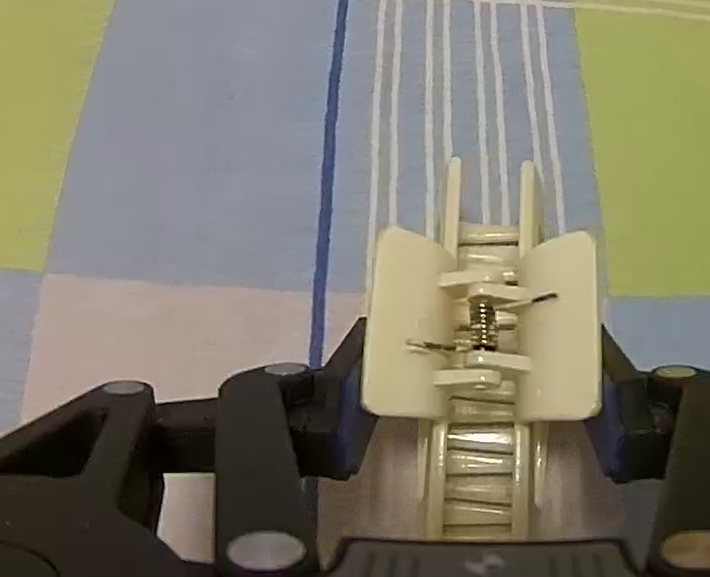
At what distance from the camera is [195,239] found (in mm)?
188

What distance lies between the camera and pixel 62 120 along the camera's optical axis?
0.202m

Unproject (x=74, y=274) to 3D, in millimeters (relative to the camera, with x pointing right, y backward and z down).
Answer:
(-74, -186, -2)

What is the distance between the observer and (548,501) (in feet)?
0.507

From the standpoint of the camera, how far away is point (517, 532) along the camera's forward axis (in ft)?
0.427

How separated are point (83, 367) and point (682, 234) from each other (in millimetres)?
159

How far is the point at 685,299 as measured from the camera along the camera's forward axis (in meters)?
0.177

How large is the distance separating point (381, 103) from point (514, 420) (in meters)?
0.104

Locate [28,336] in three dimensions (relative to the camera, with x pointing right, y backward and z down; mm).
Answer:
(-86, -180, 15)

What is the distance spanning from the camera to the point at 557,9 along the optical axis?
209mm

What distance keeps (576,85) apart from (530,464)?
11.8 centimetres

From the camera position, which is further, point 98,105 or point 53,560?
point 98,105

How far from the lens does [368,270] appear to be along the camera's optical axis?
183 millimetres

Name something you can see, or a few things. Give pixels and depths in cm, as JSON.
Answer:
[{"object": "checked counter", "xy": [262, 84], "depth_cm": 20.3}]

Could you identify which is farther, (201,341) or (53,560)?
(201,341)

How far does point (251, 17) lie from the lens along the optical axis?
0.695 feet

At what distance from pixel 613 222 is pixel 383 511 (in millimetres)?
94

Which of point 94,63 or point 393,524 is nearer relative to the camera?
point 393,524
